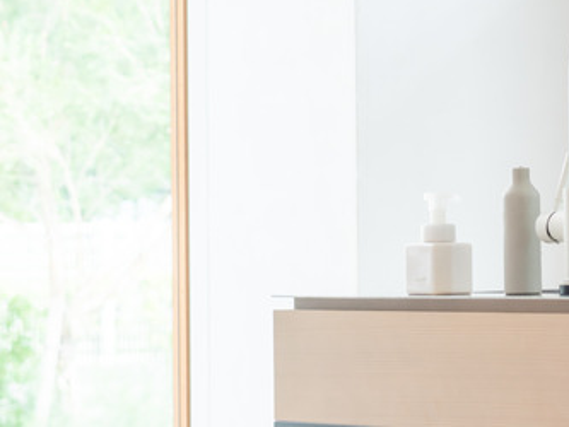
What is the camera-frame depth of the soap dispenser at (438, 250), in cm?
441.8
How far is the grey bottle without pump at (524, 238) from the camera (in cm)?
441.6
